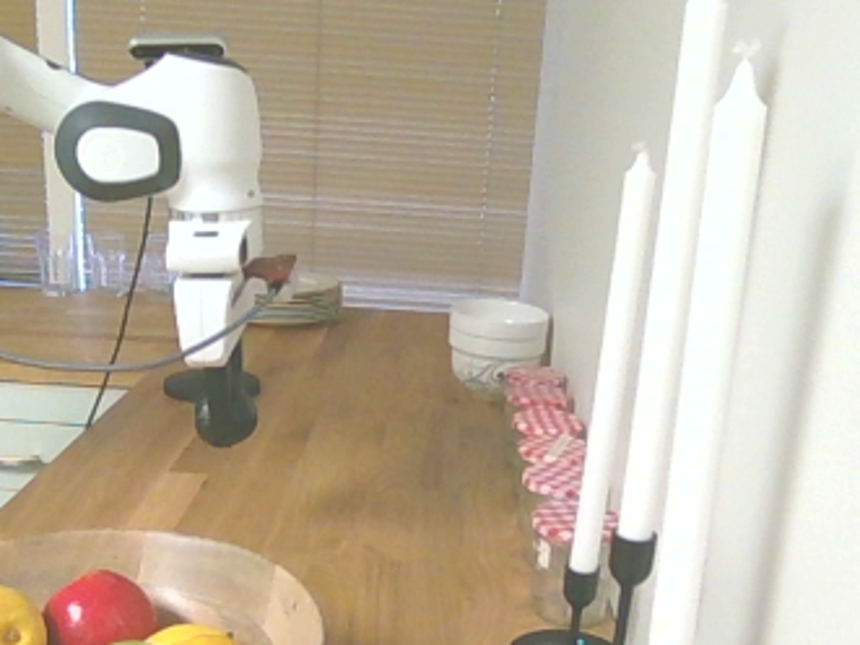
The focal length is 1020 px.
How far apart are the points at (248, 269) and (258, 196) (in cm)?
6.7
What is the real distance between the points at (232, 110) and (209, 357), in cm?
20.9
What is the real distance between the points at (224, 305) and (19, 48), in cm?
32.6
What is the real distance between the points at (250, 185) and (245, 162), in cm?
2.2
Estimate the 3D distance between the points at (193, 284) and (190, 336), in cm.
4.4
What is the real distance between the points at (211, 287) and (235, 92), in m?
0.17
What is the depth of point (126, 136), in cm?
84.6
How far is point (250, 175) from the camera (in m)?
0.89
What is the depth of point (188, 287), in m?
0.86
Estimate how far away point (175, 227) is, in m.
0.89
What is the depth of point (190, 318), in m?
0.86
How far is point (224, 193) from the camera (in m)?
0.88
